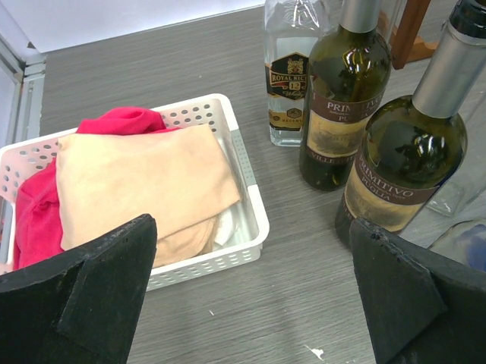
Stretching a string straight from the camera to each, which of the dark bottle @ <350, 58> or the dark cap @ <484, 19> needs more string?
the dark bottle

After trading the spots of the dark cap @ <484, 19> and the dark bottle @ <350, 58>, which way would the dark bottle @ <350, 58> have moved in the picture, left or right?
right

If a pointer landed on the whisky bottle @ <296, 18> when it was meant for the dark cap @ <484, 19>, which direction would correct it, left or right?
right

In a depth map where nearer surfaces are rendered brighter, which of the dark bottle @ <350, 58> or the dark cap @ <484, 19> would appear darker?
the dark bottle

